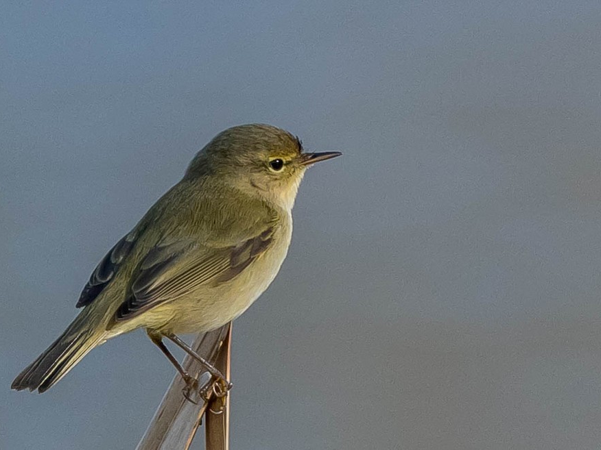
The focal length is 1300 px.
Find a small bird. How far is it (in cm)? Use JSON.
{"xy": [191, 252], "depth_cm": 35.0}
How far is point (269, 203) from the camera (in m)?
0.378
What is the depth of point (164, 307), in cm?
33.8
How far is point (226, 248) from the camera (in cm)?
35.5
